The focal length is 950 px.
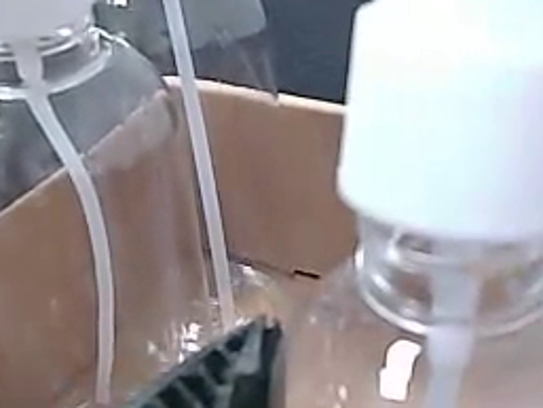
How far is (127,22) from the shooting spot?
0.673ft

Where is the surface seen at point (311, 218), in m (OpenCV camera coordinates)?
(0.011, 0.004, 0.256)

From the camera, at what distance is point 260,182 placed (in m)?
0.255

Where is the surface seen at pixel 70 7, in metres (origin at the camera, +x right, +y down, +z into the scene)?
(-0.031, -0.031, 0.156)

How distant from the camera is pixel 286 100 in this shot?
0.239 m

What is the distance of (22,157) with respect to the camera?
0.167 metres

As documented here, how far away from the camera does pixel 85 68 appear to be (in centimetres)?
16.5

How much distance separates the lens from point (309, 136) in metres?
0.240

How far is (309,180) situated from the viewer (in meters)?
0.248

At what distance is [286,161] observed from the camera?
0.248m

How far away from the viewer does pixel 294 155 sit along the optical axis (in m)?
0.246
